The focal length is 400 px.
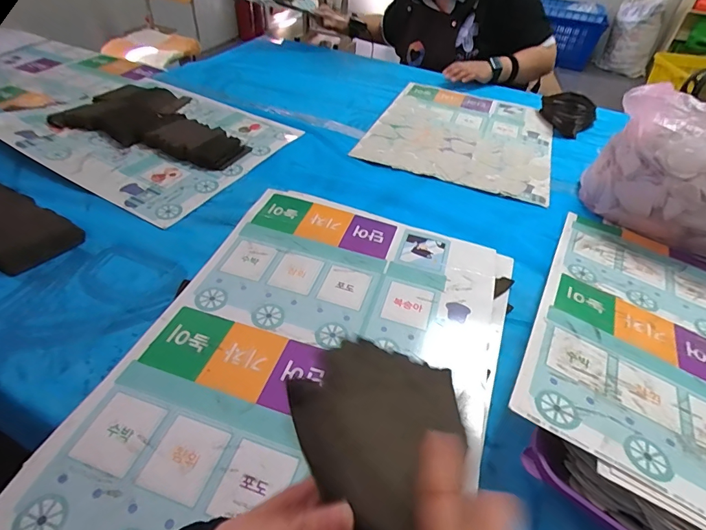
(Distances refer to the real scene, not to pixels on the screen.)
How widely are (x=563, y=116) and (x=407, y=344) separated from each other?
0.745 m

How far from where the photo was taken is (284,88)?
1009mm

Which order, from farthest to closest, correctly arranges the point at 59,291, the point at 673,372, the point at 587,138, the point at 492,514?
1. the point at 587,138
2. the point at 59,291
3. the point at 673,372
4. the point at 492,514

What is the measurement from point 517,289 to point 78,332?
55.7cm

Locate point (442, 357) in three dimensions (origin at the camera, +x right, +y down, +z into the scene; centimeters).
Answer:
(10.5, 10.9, 47.0)

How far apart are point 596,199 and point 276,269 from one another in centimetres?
56.1

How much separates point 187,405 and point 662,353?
0.528 m

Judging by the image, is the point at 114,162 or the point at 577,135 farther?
the point at 577,135

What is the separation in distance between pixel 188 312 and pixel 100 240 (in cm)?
21.2

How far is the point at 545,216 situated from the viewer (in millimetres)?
682

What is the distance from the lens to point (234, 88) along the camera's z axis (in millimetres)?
966

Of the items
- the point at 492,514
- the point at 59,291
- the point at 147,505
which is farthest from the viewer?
the point at 59,291

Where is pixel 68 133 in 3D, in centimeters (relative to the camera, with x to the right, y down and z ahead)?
(-54.8, -25.3, 77.6)

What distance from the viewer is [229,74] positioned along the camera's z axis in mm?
1015

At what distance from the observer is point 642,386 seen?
16.36 inches

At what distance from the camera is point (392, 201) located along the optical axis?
0.701 meters

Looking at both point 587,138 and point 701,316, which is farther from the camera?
point 587,138

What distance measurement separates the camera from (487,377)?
0.460m

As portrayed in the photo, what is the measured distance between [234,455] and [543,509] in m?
0.287

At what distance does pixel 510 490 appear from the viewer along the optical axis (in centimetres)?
38.0

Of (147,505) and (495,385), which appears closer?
(147,505)

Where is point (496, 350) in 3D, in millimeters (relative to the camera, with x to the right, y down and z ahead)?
(174, 104, 489)

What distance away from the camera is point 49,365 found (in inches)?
16.86
